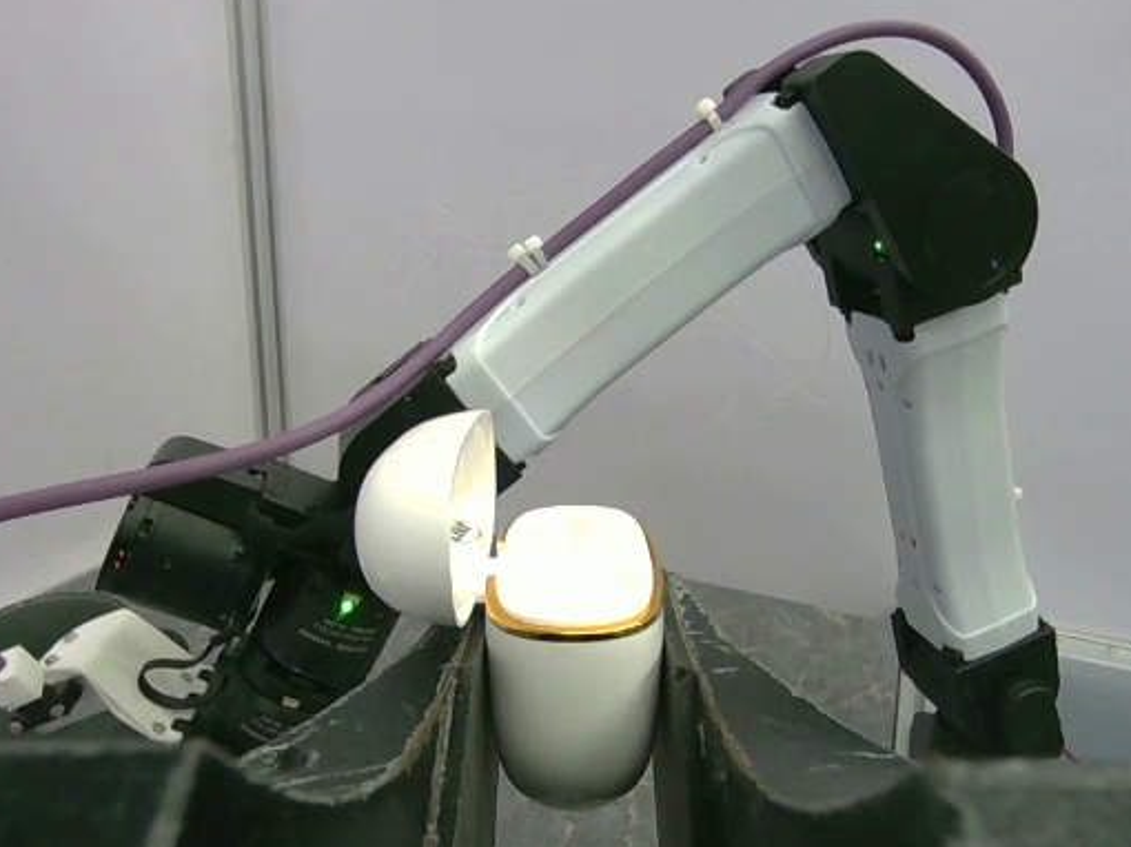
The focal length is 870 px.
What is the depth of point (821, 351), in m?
0.784
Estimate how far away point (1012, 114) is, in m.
0.679
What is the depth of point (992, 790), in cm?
3.3
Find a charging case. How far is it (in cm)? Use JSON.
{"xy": [571, 593], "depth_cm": 10.6}
